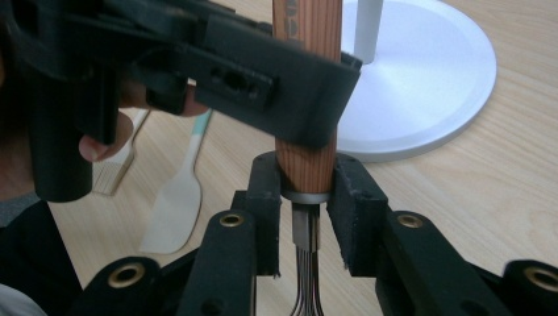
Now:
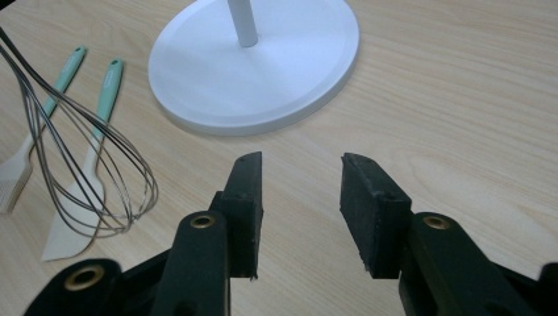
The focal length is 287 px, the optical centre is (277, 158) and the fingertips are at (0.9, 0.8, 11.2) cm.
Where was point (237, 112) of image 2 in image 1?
[349, 135]
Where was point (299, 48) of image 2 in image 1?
[422, 74]
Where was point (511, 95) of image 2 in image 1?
out of view
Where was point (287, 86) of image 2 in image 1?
[406, 116]
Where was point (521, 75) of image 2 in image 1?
out of view
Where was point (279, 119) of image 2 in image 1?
[394, 152]
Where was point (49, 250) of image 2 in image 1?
[146, 242]
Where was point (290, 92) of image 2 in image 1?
[409, 124]
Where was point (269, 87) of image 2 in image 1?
[385, 113]
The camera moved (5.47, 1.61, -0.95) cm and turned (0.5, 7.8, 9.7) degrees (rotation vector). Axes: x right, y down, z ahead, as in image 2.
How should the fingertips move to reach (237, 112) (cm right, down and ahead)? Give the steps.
Same point in image 1: (349, 135)
Lens distortion: small
Corrected for the turn = (349, 135) rotated by (-0.5, -7.8, -9.7) degrees = (304, 130)
Disparity in x = 304 − 237 = 67 px
Pixels from centre = 304 − 277 = 27 px
Depth = (focal length × move right − pixels from centre × move ahead) ÷ disparity = (287 × 5.47 − 27 × (-0.95)) ÷ 67 = (1569.89 − (-25.65)) ÷ 67 = 1595.54 ÷ 67 = 23.8 cm
Right of the camera = (x − centre x) × depth ÷ focal length = (237 − 277) × 23.8 ÷ 287 = -3.3 cm
Down from the camera = (y − centre y) × depth ÷ focal length = (112 − 158) × 23.8 ÷ 287 = -3.8 cm
Offset = (right, down, depth) − fingertips = (-3.3, -3.8, 23.8) − (0.9, 0.8, 11.2) = (-4.2, -4.6, 12.6) cm
Would the fingertips close on that exact spot? no
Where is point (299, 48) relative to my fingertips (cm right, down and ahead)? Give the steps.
Same point in image 1: (422, 74)
Lens distortion: small
Corrected for the turn = (422, 74) rotated by (-0.5, -7.8, -9.7) degrees = (361, 62)
Disparity in x = 361 − 299 = 62 px
Pixels from centre = 361 − 277 = 84 px
Depth = (focal length × move right − pixels from centre × move ahead) ÷ disparity = (287 × 5.47 − 84 × (-0.95)) ÷ 62 = (1569.89 − (-79.8)) ÷ 62 = 1649.69 ÷ 62 = 26.6 cm
Right of the camera = (x − centre x) × depth ÷ focal length = (299 − 277) × 26.6 ÷ 287 = 2.0 cm
Down from the camera = (y − centre y) × depth ÷ focal length = (48 − 158) × 26.6 ÷ 287 = -10.2 cm
Offset = (right, down, depth) − fingertips = (2.0, -10.2, 26.6) − (0.9, 0.8, 11.2) = (1.1, -11.0, 15.4) cm
Would the fingertips close on that exact spot? no
